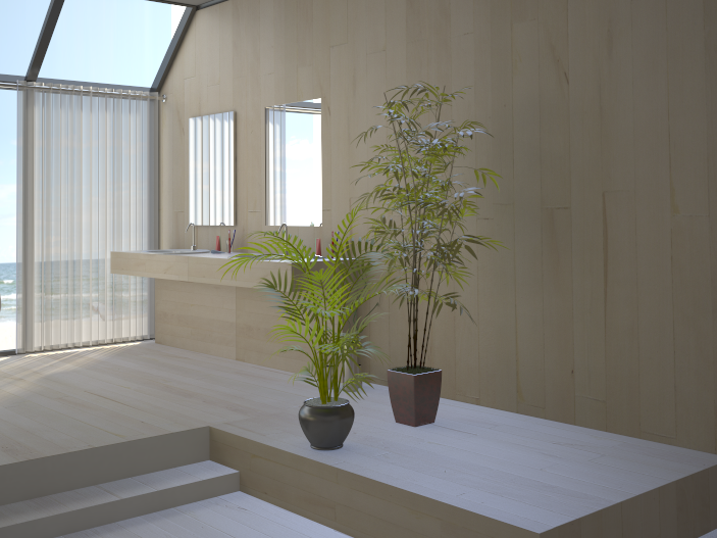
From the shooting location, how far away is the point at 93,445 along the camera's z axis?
14.2 feet

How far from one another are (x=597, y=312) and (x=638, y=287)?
0.27m

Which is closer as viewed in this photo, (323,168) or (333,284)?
(333,284)

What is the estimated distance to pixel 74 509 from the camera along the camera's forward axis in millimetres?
3944

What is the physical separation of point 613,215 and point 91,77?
1444cm

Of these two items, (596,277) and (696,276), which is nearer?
(696,276)

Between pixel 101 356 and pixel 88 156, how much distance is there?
160 cm

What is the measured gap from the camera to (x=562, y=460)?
400cm

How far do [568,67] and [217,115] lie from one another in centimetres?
326

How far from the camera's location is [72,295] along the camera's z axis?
716cm

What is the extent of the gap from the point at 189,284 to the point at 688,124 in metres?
4.26

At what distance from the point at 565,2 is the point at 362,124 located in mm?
1651

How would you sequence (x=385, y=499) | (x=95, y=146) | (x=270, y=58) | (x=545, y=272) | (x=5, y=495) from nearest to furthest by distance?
(x=385, y=499), (x=5, y=495), (x=545, y=272), (x=270, y=58), (x=95, y=146)

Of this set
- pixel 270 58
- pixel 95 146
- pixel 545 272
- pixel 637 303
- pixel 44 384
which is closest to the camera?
pixel 637 303

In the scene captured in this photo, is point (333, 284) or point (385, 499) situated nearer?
point (385, 499)

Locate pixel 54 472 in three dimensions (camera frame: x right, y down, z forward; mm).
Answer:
(-1363, 903, 4155)

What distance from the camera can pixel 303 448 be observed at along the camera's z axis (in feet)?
13.9

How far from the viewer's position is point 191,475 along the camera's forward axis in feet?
14.6

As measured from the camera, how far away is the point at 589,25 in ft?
14.5

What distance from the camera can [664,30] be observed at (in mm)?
4107

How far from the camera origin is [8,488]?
402 centimetres

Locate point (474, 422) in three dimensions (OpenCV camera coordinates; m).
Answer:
(0.59, 0.78, 4.72)

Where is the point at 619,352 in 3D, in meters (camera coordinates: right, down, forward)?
(1.26, 0.40, 4.41)
